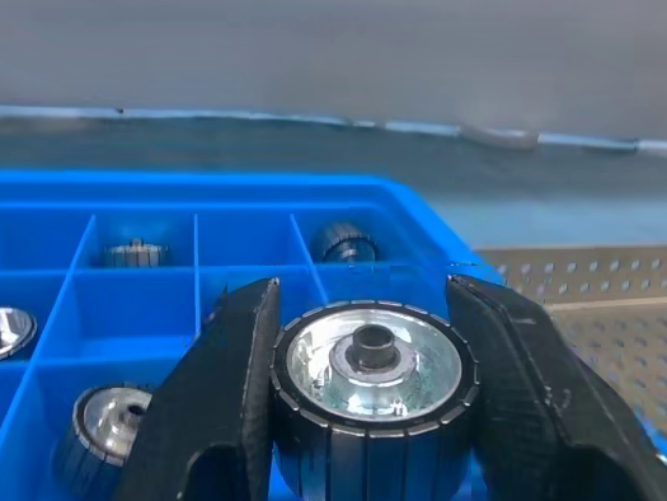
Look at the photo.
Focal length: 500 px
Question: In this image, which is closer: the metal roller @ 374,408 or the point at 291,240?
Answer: The metal roller @ 374,408

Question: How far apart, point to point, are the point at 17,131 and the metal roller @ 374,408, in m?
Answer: Approx. 0.529 m

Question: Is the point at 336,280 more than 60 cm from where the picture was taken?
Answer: No

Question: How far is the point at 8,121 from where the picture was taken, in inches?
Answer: Approx. 19.1 in

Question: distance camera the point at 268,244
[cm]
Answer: Approx. 26.5 cm

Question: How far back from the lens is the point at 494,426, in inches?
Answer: Approx. 2.8 in

